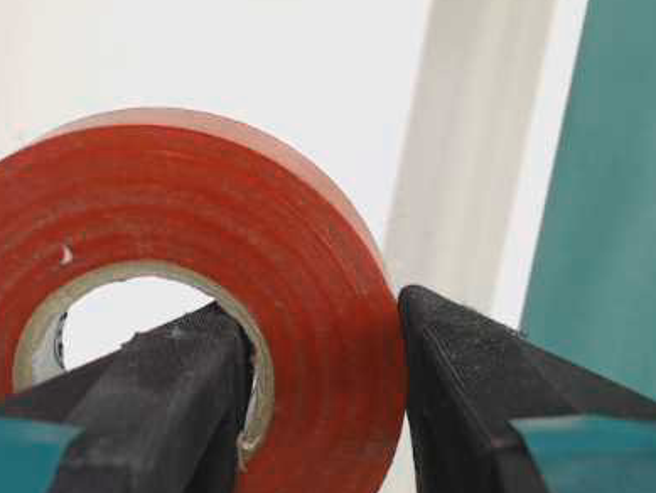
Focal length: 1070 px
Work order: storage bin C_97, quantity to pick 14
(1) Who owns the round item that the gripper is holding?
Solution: The photo doesn't show who owns it, so I can't tell.
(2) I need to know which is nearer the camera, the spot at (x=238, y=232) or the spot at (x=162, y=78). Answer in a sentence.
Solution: Of the spot at (x=238, y=232) and the spot at (x=162, y=78), nearest the camera position is the spot at (x=238, y=232).
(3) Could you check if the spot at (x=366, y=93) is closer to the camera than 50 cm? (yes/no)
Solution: Yes.
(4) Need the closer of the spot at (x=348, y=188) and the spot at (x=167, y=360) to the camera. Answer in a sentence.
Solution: Weighing the spot at (x=348, y=188) against the spot at (x=167, y=360) for camera distance, the nearer is the spot at (x=167, y=360).
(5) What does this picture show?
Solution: A gripper with dark fingers is holding a roll of red tape by its side, above a pale surface with a teal area on the right.
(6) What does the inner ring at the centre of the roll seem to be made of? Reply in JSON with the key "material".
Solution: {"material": "cardboard"}
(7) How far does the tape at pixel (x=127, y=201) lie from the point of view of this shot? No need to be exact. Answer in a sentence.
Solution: Looking through the camera, the tape at pixel (x=127, y=201) is about 14 cm away.
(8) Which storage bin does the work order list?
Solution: The work order lists storage bin C_97.
